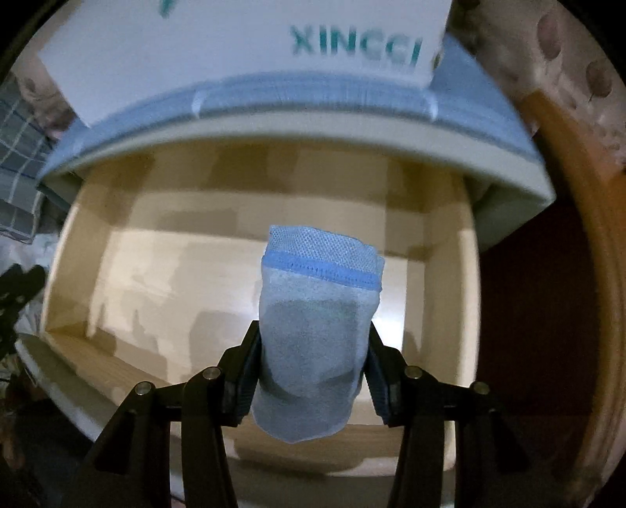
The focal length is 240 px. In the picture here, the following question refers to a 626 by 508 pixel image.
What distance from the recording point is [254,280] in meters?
0.22

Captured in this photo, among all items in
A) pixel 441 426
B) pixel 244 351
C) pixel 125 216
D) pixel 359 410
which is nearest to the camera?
pixel 441 426

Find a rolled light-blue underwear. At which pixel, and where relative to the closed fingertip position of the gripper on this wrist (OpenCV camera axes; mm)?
[319, 324], offset (0, -15, -45)

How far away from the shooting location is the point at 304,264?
0.274ft

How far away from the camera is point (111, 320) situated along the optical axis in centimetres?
20.7

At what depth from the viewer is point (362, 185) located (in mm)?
246

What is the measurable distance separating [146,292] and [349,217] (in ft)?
0.76

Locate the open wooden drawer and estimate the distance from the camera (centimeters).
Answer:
[129, 281], 22.1 centimeters

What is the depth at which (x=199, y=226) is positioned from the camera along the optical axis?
0.24 m

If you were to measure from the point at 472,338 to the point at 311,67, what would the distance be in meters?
0.19

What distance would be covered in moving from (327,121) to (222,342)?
19.9 cm

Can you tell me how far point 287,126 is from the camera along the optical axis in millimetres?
103

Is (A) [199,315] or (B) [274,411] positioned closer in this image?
(B) [274,411]

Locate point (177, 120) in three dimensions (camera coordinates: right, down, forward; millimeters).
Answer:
(-79, -82, 104)

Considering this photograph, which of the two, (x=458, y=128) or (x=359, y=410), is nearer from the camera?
(x=458, y=128)

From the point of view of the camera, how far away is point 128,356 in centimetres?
19.7

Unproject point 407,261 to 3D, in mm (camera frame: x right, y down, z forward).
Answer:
(89, -2, 220)

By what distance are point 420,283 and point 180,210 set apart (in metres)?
0.27

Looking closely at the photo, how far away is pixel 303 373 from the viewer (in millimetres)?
85
